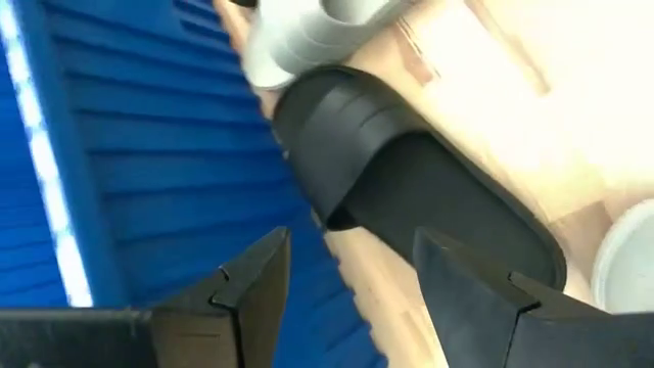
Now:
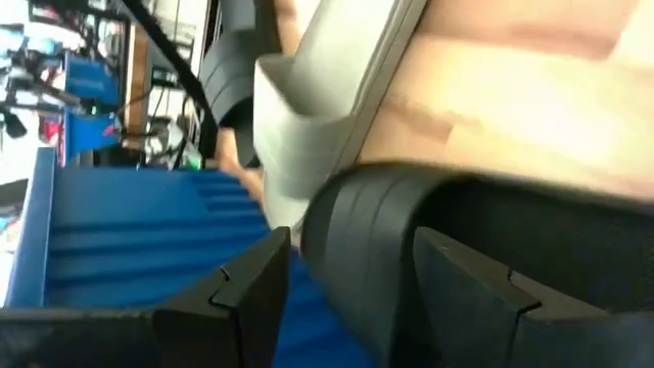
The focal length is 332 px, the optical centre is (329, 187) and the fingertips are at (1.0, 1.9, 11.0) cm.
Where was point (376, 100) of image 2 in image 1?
[388, 19]
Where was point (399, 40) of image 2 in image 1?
out of view
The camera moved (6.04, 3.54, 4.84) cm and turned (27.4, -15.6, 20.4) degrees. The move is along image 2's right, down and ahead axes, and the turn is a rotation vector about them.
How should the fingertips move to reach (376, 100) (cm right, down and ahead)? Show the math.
Match in image 1: (388, 19)
Lens distortion: small
Corrected for the turn = (388, 19) rotated by (-27.4, 15.6, -20.4) degrees = (440, 159)
Disparity in x = 440 - 376 = 64 px
Pixels from centre = 440 - 329 = 111 px
Depth = (focal length * move right - pixels from centre * move ahead) / disparity = (332 * 6.04 - 111 * 4.84) / 64 = (2005.28 - 537.24) / 64 = 1468.04 / 64 = 22.9 cm
Right of the camera = (x - centre x) * depth / focal length = (376 - 329) * 22.9 / 332 = 3.2 cm
Down from the camera = (y - centre y) * depth / focal length = (100 - 187) * 22.9 / 332 = -6.0 cm
From the fingertips = (right, down, depth) - fingertips = (3.2, -6.0, 22.9) - (1.0, 1.9, 11.0) = (2.2, -7.9, 11.9) cm
Would the fingertips close on that exact spot? no
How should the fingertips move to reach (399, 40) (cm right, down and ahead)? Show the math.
Match in image 1: out of view, so can't triangulate
Depth by eye ≈ 20.0 cm
Right of the camera = (x - centre x) * depth / focal length = (399 - 329) * 20.0 / 332 = 4.2 cm
Down from the camera = (y - centre y) * depth / focal length = (40 - 187) * 20.0 / 332 = -8.9 cm
From the fingertips = (right, down, depth) - fingertips = (4.2, -8.9, 20.0) - (1.0, 1.9, 11.0) = (3.2, -10.8, 9.0) cm
Would the fingertips close on that exact spot? no
